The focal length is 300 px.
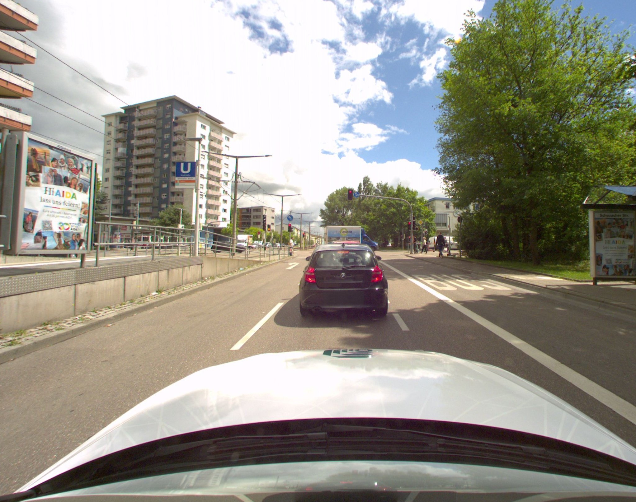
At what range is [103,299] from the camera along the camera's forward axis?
657 centimetres

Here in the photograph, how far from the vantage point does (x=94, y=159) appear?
617 centimetres

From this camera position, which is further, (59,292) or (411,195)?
(411,195)

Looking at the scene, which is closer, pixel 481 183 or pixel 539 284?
pixel 539 284

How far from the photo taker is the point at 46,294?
540 cm

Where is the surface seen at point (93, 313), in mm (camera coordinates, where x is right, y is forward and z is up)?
(-4166, 6139, -1135)

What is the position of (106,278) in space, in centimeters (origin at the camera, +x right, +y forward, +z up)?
(-426, 662, -53)

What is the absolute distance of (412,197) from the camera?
54.3 m

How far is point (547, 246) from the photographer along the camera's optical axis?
18535 millimetres

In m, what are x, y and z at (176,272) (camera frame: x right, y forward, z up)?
(-4.02, 9.21, -0.58)

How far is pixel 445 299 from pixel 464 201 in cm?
931

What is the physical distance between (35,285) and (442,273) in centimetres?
1213

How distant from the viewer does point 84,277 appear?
245 inches

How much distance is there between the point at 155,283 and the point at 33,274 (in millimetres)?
3050

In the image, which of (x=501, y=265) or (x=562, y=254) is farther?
(x=562, y=254)

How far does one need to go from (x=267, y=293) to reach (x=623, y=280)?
10924 mm

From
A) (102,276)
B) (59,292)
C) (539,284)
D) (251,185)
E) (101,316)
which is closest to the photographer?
(59,292)

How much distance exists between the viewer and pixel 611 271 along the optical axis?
8.28 m

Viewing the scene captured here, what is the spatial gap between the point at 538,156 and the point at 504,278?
8.65 metres

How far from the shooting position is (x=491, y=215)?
1874cm

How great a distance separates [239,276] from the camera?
1257 cm

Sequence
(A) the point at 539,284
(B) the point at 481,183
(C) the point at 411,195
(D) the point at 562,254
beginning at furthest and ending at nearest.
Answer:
1. (C) the point at 411,195
2. (D) the point at 562,254
3. (B) the point at 481,183
4. (A) the point at 539,284

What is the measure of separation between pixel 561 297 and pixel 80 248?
10.6m
